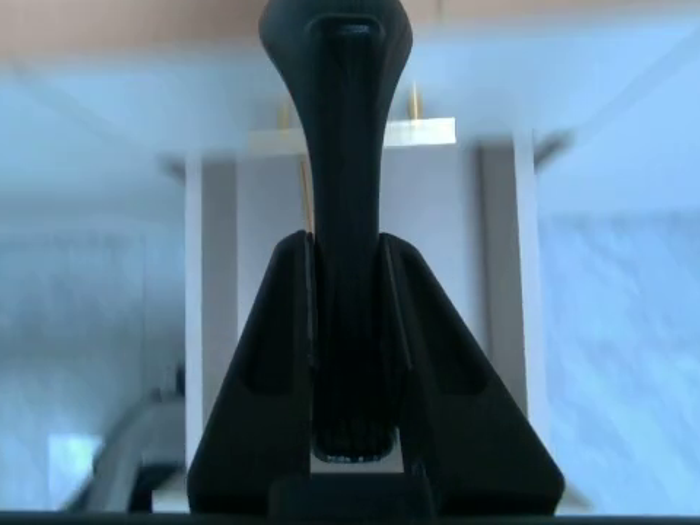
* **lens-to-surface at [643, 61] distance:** 11.4in.
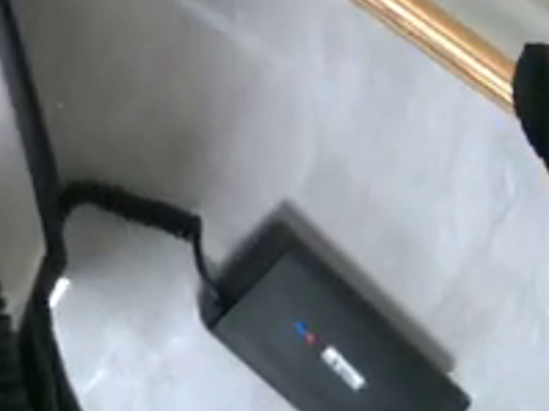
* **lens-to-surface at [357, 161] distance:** 28.6in.
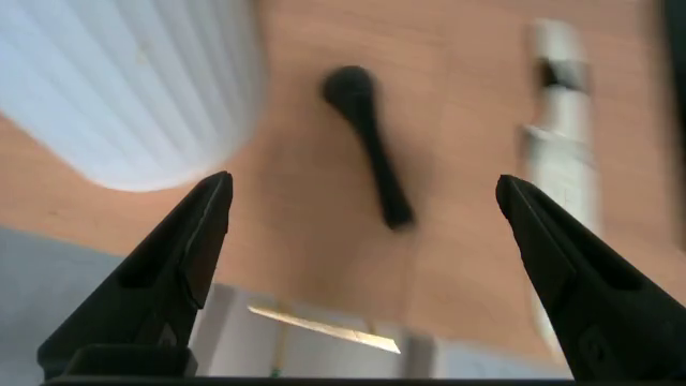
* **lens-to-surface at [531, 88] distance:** 12.3in.
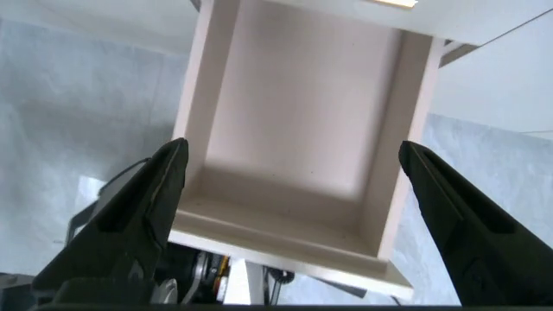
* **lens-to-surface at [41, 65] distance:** 37.3in.
